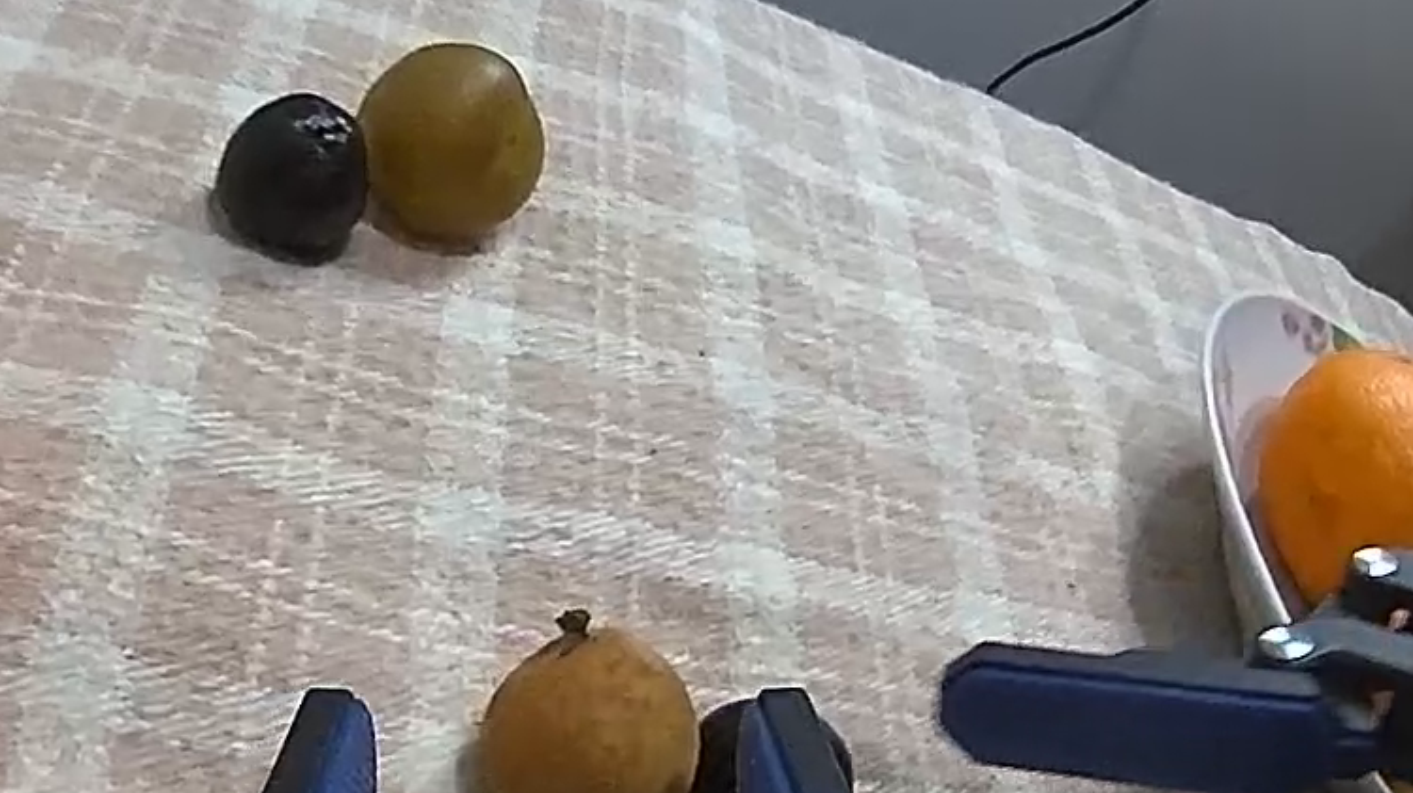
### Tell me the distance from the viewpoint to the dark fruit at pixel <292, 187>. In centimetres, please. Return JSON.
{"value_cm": 18.0}

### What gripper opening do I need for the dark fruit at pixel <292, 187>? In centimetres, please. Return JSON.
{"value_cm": 2.5}

